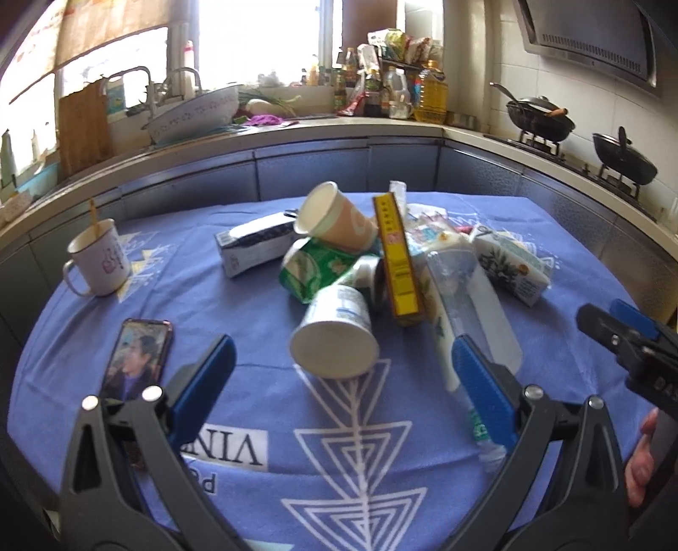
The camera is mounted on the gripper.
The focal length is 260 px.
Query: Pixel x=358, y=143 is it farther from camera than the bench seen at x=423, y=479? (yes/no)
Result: Yes
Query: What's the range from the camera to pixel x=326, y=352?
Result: Looks like 0.194 meters.
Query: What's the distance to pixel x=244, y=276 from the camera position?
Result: It's 0.326 meters away.
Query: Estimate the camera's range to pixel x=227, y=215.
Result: The depth is 0.497 meters.
